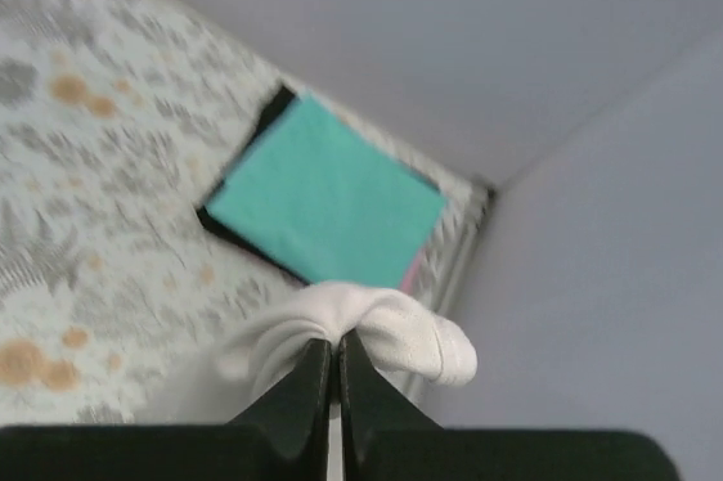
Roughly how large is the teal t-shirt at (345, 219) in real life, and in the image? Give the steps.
True span ≈ 22.6 cm
Edges: (250, 148), (408, 266)
Span in the image = √((408 − 250)² + (266 − 148)²) = 197 px
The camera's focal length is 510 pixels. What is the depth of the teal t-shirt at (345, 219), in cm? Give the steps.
Depth = focal length × true span / span in the image = 510 × 22.6 / 197 = 58.5 cm
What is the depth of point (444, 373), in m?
0.164
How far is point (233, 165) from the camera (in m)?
0.619
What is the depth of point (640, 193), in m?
0.440
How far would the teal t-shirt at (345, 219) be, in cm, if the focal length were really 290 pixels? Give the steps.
Depth = focal length × true span / span in the image = 290 × 22.6 / 197 = 33.3 cm
